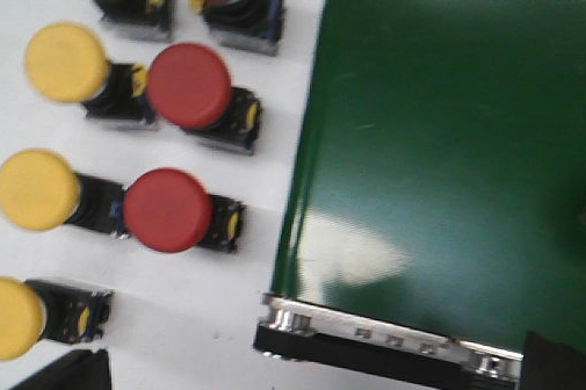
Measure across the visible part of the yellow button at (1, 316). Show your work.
Physical span ≈ 3.5 cm
Endpoints: (1, 277), (1, 359)
Apparent span = 359 - 277 = 82 px
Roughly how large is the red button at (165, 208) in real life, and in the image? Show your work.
Physical span ≈ 3.7 cm
Endpoints: (137, 180), (198, 240)
Apparent span = √((198 - 137)² + (240 - 180)²) = 86 px
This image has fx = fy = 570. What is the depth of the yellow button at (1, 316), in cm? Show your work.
Distance from the camera = focal length · physical span / apparent span = 570 · 3.5 / 82 = 24.3 cm
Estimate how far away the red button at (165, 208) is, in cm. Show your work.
Distance from the camera = focal length · physical span / apparent span = 570 · 3.7 / 86 = 24.5 cm
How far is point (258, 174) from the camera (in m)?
0.32
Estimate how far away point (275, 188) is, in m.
0.32
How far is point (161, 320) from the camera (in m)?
0.32
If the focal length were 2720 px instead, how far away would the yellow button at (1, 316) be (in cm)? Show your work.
Distance from the camera = focal length · physical span / apparent span = 2720 · 3.5 / 82 = 116.1 cm
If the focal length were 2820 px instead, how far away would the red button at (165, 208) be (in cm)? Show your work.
Distance from the camera = focal length · physical span / apparent span = 2820 · 3.7 / 86 = 121.3 cm
